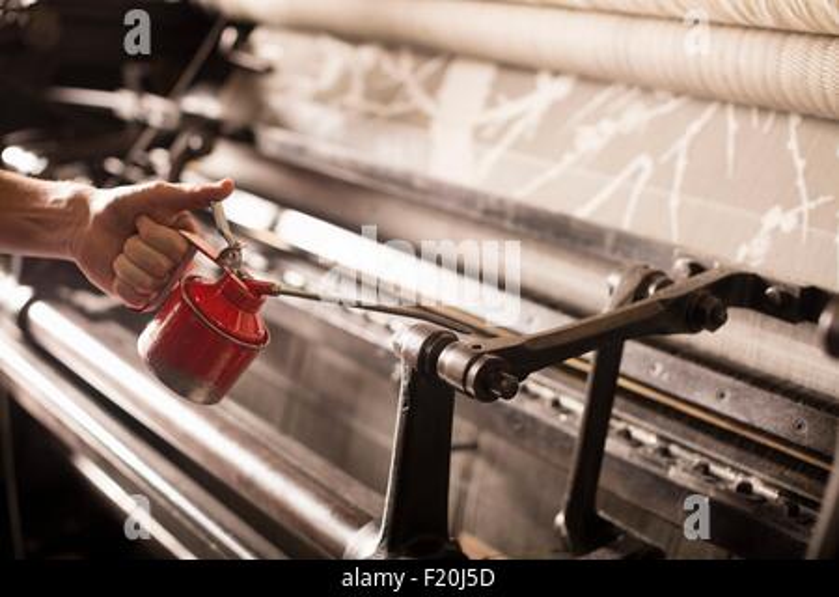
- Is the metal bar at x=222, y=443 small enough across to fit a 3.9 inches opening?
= yes
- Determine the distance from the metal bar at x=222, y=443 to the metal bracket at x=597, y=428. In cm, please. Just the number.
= 28.3
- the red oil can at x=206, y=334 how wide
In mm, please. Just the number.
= 69
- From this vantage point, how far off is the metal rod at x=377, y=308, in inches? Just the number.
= 35.8
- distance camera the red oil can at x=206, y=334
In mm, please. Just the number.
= 953
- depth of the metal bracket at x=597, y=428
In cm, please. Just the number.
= 100.8
